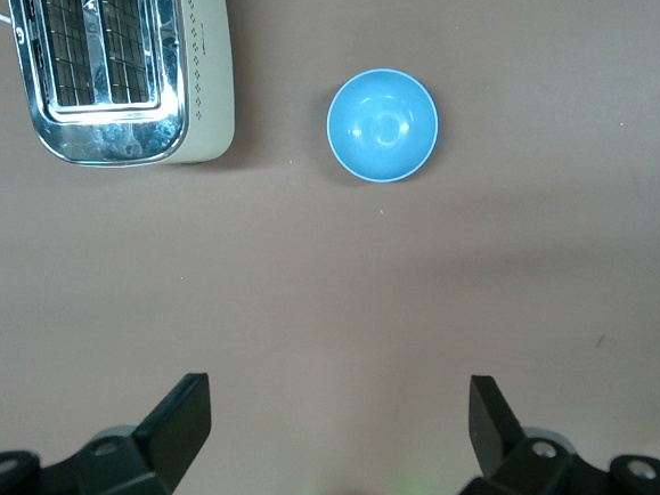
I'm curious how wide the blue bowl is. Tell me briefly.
The real width of the blue bowl is roughly 136 mm.
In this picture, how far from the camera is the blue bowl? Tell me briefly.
Along the camera's viewing axis, the blue bowl is 569 mm out.
